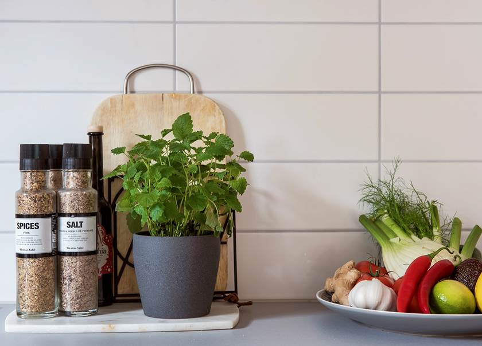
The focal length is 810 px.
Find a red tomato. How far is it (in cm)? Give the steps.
Location: (381, 279)
Endpoints: (360, 276), (393, 281)
Apparent size = sqrt((393 - 360)^2 + (281 - 276)^2) = 33 px
Physical size: about 4.6 cm
Depth = focal length * physical size / apparent size = 810 * 4.6 / 33 = 112.9 cm
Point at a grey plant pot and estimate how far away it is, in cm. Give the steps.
Location: (176, 274)
Endpoints: (161, 236), (192, 317)
Apparent size = sqrt((192 - 161)^2 + (317 - 236)^2) = 87 px
Physical size: about 11.5 cm
Depth = focal length * physical size / apparent size = 810 * 11.5 / 87 = 107.1 cm
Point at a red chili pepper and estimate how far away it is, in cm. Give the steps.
Location: (414, 279)
Endpoints: (396, 310), (440, 247)
Apparent size = sqrt((440 - 396)^2 + (310 - 247)^2) = 77 px
Physical size: about 9.9 cm
Depth = focal length * physical size / apparent size = 810 * 9.9 / 77 = 104.1 cm
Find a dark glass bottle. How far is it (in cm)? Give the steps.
Location: (102, 220)
Endpoints: (96, 126), (108, 305)
Apparent size = sqrt((108 - 96)^2 + (305 - 126)^2) = 179 px
Physical size: about 26.1 cm
Depth = focal length * physical size / apparent size = 810 * 26.1 / 179 = 118.1 cm
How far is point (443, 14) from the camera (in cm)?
129.5
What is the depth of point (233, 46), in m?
1.28
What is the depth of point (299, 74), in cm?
128.2
